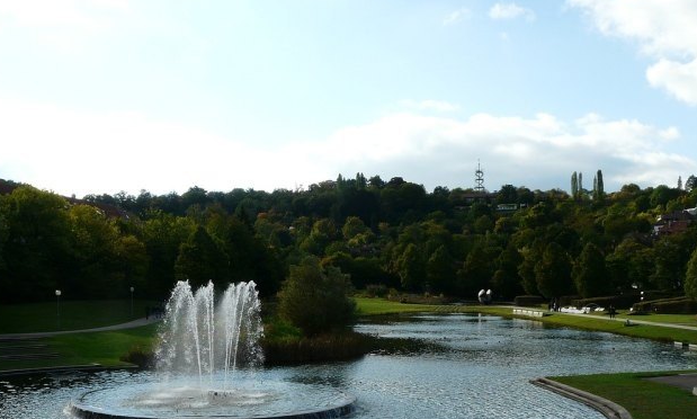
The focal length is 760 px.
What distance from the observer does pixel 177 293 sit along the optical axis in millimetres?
70003

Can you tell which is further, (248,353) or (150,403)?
(248,353)

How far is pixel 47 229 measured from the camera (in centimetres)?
6730

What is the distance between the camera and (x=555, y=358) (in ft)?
134

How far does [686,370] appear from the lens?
106 ft

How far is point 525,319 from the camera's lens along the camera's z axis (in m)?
75.8

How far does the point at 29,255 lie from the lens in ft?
209

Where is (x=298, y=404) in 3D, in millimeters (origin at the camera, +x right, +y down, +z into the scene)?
(-1654, 6517, 25214)

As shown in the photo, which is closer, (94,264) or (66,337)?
(66,337)

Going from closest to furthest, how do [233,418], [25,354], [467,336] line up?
[233,418] → [25,354] → [467,336]

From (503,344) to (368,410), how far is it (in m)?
25.6

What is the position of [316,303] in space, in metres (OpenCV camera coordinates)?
(-1.98, 5.91, 47.48)

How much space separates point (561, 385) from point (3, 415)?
20.0 meters

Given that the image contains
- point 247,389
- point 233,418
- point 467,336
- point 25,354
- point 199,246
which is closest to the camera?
point 233,418

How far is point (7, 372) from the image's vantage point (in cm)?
3447

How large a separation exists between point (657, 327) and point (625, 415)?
3469cm

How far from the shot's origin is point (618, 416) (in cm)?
2309

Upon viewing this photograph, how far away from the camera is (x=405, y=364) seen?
3838 centimetres

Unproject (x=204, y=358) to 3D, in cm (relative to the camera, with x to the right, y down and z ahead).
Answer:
(-732, 757, 3833)

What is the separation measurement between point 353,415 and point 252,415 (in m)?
3.40

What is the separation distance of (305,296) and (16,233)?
104 feet

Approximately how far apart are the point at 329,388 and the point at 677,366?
17902 mm

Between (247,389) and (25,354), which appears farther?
(25,354)
